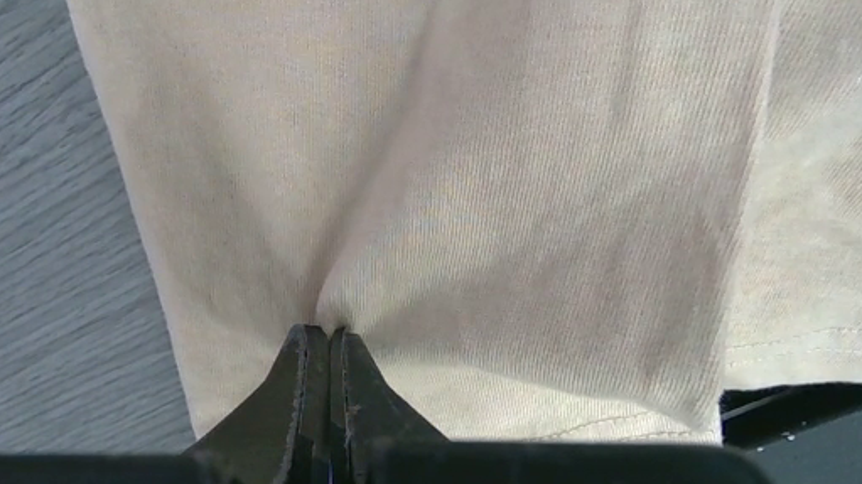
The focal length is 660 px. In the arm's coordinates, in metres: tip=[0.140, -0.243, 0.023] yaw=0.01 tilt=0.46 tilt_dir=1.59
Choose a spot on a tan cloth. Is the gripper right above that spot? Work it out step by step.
Tan cloth: pixel (444, 107)
Where the gripper would land: (327, 335)
Gap right in the image ~ 0.023 m
Gap up in the image ~ 0.054 m
Image right, in the arm's axes = (cos(yaw), sin(yaw)) = (cos(0.01), sin(0.01)) = (1.000, 0.010)
Image up, in the arm's axes = (-sin(yaw), cos(yaw)) = (-0.010, 1.000)
Move = gap right * image right + gap up * image up = 0.023 * (1.000, 0.010) + 0.054 * (-0.010, 1.000) = (0.022, 0.054) m
Goal = tip + move = (0.140, -0.243) + (0.022, 0.054) = (0.162, -0.189) m
Distance to move = sqrt(0.022**2 + 0.054**2) = 0.058 m
Lined up (within 0.02 m)? 0.058 >= 0.02, so no
